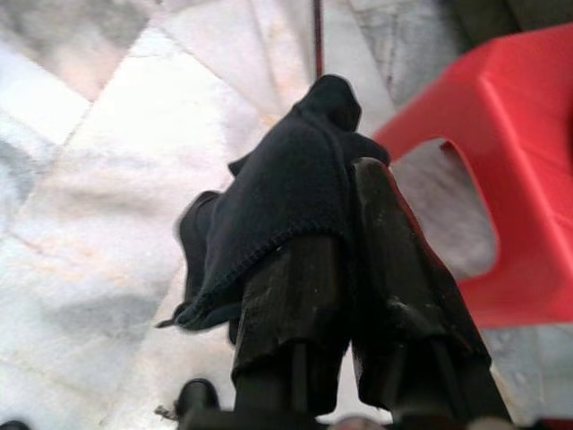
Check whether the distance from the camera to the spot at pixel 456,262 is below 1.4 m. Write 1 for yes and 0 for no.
1
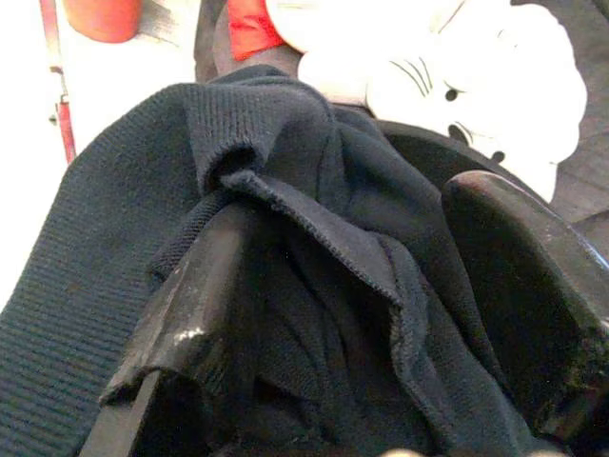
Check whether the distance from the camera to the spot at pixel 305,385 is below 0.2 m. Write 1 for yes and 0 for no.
1
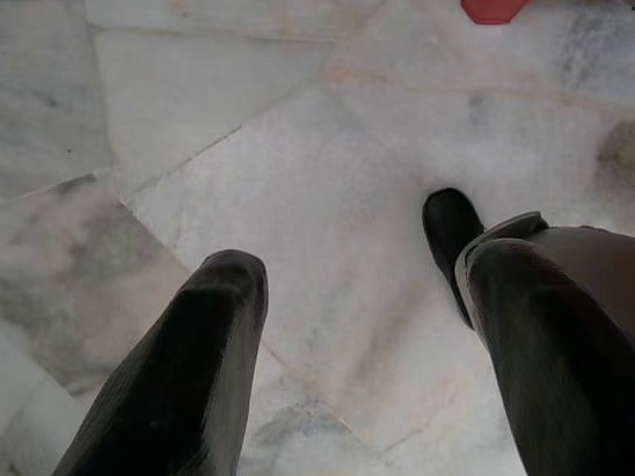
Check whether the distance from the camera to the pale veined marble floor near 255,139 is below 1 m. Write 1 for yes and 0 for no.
1
